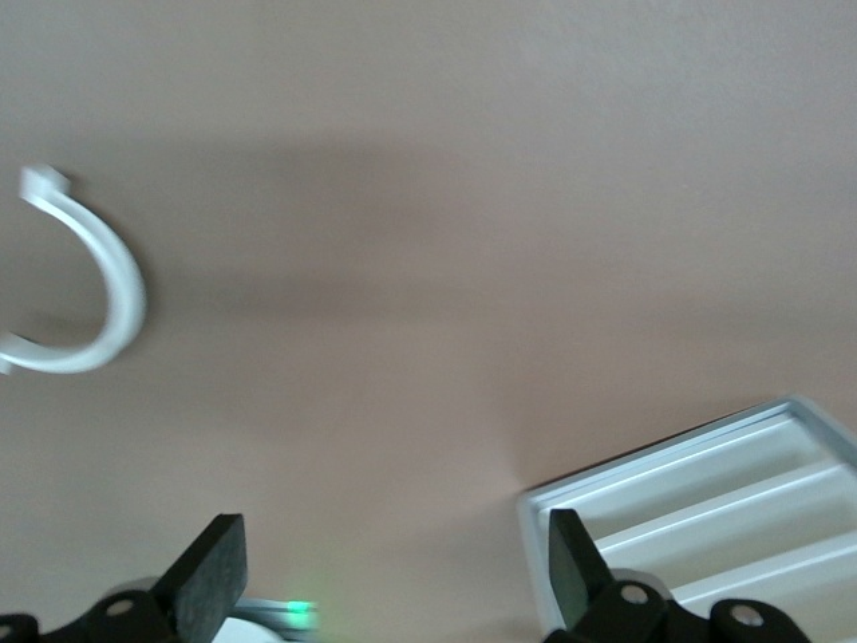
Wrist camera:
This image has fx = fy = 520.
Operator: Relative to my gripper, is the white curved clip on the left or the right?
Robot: Left.
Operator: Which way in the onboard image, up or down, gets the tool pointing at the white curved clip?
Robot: Up.
